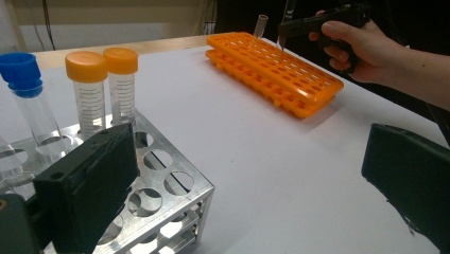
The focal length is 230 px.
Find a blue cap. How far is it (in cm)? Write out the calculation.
Location: (19, 69)
Edge pixels: (21, 52), (21, 96)
Size in pixels = 96 - 52 = 44 px
Physical size ≈ 2.3 cm
Depth = focal length * physical size / size in pixels = 230 * 2.3 / 44 = 12.0 cm
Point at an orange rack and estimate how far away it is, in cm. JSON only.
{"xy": [300, 88], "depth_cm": 35.3}
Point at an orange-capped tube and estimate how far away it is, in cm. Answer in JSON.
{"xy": [121, 56], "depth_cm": 14.3}
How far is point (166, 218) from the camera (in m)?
0.127
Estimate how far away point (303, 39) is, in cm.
118.2
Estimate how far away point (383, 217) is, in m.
0.255
